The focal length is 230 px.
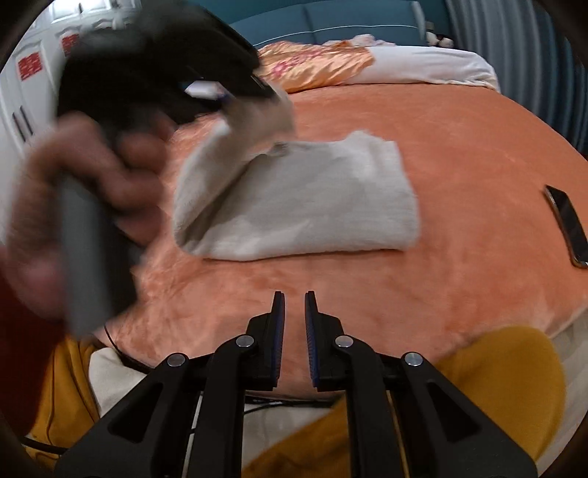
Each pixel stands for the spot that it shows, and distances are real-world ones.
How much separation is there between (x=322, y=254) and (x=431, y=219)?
0.141 meters

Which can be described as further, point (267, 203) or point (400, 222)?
point (267, 203)

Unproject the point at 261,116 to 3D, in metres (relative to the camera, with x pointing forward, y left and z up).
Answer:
(0.171, 0.027, 0.104)

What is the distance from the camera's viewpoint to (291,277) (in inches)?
9.67

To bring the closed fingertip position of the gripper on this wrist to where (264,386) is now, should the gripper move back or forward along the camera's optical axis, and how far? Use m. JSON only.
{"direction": "back", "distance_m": 0.068}

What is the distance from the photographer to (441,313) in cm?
16.6

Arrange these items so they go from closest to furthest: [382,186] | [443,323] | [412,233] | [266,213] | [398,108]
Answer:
[443,323]
[412,233]
[382,186]
[266,213]
[398,108]

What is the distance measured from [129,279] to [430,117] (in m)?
0.635

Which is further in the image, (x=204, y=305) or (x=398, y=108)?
(x=398, y=108)

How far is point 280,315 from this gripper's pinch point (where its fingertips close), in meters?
0.036

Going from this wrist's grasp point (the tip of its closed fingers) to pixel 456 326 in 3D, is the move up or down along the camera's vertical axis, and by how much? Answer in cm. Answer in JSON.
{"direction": "down", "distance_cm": 4.0}

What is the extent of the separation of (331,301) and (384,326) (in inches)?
2.25

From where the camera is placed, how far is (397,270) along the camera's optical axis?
0.688 ft

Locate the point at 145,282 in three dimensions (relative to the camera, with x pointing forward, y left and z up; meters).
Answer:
(0.311, 0.240, -0.069)

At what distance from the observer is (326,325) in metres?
0.086

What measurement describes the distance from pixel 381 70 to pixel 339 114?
16.98 inches

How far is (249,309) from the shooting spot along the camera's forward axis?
0.232 meters

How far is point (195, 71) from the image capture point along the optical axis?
0.246 feet

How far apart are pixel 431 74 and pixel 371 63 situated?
0.900ft

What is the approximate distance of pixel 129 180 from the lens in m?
0.079

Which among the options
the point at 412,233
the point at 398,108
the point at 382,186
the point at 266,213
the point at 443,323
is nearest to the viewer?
the point at 443,323

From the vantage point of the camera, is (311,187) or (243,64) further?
(311,187)

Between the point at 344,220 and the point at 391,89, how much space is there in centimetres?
75.0

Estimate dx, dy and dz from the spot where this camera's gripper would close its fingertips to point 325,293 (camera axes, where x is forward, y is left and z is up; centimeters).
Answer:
(9.0, -3.1, -1.6)

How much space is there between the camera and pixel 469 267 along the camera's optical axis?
182 mm

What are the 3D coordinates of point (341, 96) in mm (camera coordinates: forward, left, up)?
(659, -169, 495)

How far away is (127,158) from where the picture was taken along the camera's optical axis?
0.077 m
